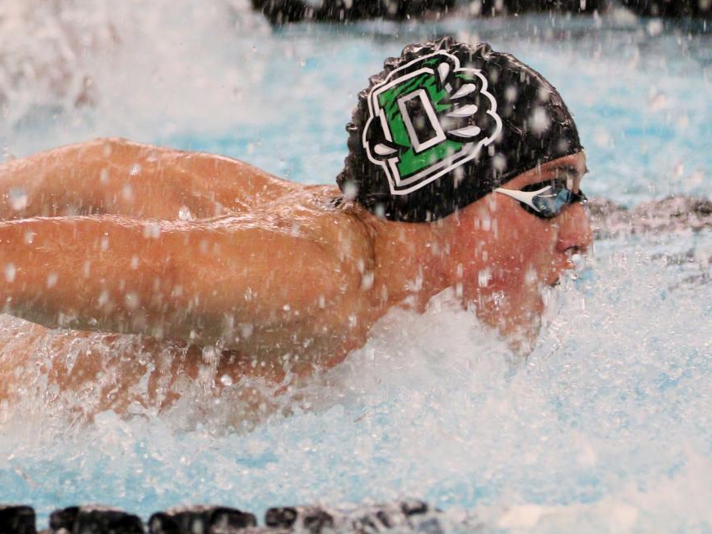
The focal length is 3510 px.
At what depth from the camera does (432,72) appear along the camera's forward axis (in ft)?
15.0

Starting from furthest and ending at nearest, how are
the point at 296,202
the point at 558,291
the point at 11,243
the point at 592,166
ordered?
1. the point at 592,166
2. the point at 558,291
3. the point at 296,202
4. the point at 11,243

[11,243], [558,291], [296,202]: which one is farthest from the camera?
[558,291]

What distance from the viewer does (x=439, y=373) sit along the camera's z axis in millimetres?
4629

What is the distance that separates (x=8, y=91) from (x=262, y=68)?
1312 millimetres

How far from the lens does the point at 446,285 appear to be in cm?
453

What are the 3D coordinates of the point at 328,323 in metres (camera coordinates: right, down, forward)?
(-0.03, 0.07, 4.21)

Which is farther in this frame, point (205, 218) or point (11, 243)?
point (205, 218)

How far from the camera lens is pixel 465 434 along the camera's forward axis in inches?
184

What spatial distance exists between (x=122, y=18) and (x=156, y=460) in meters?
4.75

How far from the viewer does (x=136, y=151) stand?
16.9 ft

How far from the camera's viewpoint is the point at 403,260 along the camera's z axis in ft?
14.6

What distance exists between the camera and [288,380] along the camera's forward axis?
4.60 meters

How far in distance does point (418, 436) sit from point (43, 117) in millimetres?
4319

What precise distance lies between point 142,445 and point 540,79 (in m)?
0.72

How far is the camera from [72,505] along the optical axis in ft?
14.7

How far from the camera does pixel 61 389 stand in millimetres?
4758

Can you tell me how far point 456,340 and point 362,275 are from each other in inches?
10.5

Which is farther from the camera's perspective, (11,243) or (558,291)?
(558,291)

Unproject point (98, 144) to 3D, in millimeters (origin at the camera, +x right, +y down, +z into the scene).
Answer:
(-380, -180, 5169)

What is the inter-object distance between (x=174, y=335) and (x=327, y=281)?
195mm

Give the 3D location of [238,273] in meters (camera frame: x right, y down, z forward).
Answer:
(-0.14, 0.01, 4.05)

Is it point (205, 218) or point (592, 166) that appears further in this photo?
point (592, 166)
